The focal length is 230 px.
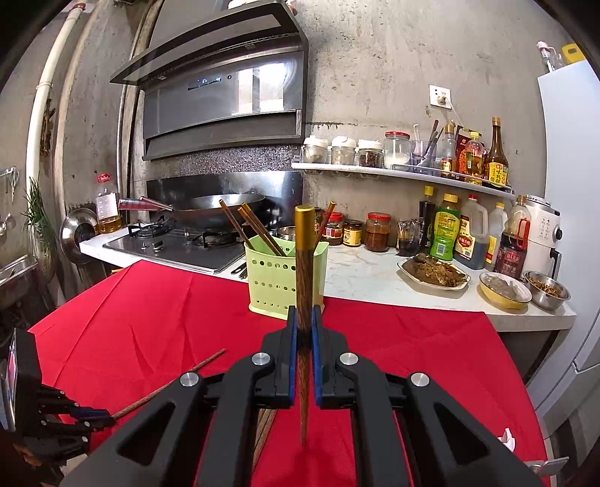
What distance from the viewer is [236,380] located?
67 millimetres

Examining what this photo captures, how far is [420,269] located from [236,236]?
23.95 inches

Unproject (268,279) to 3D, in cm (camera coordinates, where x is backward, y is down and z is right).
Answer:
(-40.1, 4.1, -6.0)

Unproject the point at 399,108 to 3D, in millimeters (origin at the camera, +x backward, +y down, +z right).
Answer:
(-663, -542, 355)

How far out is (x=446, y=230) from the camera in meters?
0.71

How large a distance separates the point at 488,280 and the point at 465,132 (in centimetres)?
51.6

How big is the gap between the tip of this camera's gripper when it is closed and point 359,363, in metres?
0.06

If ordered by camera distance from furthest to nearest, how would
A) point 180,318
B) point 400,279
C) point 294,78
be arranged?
point 294,78 → point 400,279 → point 180,318

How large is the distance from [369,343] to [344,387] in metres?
0.32

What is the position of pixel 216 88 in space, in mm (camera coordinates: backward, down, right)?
(-738, -710, -363)

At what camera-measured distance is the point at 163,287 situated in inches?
19.53

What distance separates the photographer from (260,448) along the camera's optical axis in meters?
0.18

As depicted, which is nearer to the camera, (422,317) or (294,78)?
(422,317)

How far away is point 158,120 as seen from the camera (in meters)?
0.86

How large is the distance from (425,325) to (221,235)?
0.68 m

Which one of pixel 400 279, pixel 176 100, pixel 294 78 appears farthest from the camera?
pixel 176 100

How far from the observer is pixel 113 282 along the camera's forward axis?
483 mm

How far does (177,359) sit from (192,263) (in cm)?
37.2

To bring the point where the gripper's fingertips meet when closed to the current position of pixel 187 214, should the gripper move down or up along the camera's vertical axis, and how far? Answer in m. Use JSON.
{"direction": "up", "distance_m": 0.163}

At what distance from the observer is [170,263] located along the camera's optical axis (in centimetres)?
62.4

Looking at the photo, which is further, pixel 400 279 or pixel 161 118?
pixel 161 118

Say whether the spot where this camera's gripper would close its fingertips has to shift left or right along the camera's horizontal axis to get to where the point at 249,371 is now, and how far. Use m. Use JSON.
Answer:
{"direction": "left", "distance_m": 0.020}

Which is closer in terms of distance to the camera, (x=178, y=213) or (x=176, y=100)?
(x=178, y=213)

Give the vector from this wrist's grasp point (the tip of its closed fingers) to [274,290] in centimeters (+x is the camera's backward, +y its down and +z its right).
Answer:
(-27.6, 2.4, -5.2)

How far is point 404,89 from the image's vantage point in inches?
24.74

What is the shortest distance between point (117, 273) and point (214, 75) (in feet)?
2.84

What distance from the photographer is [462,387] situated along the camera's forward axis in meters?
0.24
